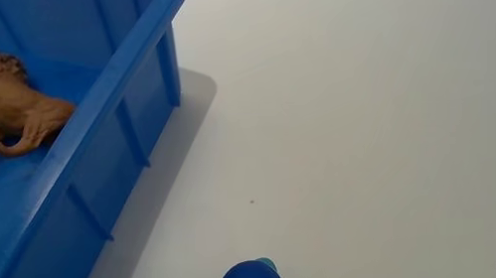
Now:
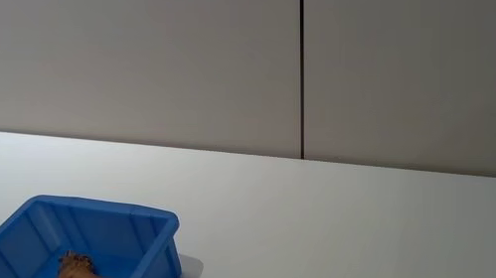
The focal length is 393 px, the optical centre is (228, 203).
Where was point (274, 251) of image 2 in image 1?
[332, 71]
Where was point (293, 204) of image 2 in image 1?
[356, 1]
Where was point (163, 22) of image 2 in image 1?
out of view
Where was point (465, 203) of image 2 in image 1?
out of view
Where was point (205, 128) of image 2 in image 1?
out of view
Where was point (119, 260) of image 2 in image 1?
[74, 71]
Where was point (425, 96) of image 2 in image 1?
out of view
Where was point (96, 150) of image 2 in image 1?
out of view
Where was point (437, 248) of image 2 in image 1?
out of view
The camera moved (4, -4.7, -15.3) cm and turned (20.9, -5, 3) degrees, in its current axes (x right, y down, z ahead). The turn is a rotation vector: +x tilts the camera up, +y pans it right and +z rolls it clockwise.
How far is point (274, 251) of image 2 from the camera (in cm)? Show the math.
Same point in image 1: (332, 71)
Lens distortion: small
With the camera's turn undone = (332, 71) rotated by (-20.9, 5, -3) degrees = (360, 212)
Parallax in x = 360 - 274 = 86 px
Pixels from centre = 360 - 228 = 132 px
Depth = (focal length × move right - pixels from centre × move ahead) / parallax = (393 × 4 - 132 × (-15.3)) / 86 = (1572 - (-2019.6)) / 86 = 3591.6 / 86 = 41.8 cm
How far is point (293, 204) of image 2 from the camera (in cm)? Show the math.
Same point in image 1: (356, 1)
Lens distortion: small
With the camera's turn undone = (356, 1) rotated by (-20.9, 5, -3) degrees = (372, 150)
Parallax in x = 372 - 293 = 79 px
Pixels from centre = 372 - 228 = 144 px
Depth = (focal length × move right - pixels from centre × move ahead) / parallax = (393 × 4 - 144 × (-15.3)) / 79 = (1572 - (-2203.2)) / 79 = 3775.2 / 79 = 47.8 cm
